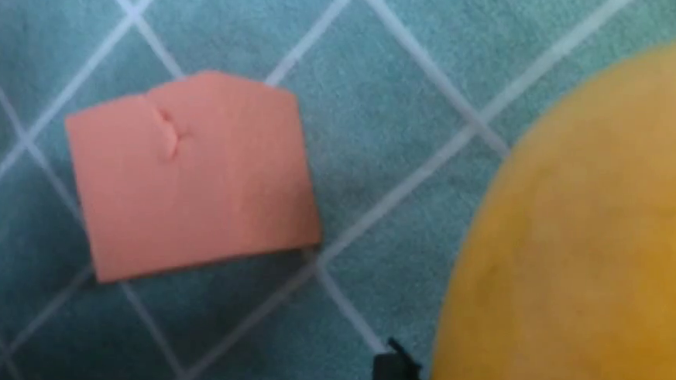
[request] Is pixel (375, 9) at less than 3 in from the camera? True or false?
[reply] false
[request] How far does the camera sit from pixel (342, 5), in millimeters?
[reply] It's about 158 mm away.
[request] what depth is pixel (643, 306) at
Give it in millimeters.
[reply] 72 mm, roughly.
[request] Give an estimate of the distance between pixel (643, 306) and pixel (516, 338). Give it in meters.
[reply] They're about 0.014 m apart.
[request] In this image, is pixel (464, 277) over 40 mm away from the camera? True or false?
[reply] true
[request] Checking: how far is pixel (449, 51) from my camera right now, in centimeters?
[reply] About 15.1 cm.
